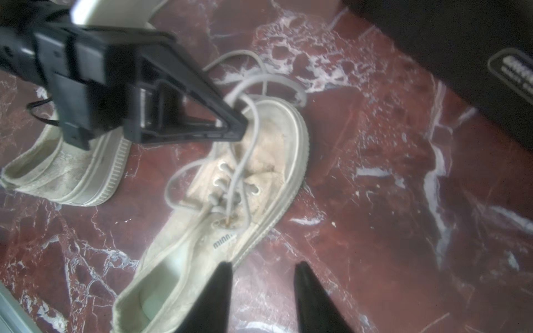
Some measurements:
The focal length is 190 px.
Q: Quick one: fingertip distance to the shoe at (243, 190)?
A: 0.088 meters
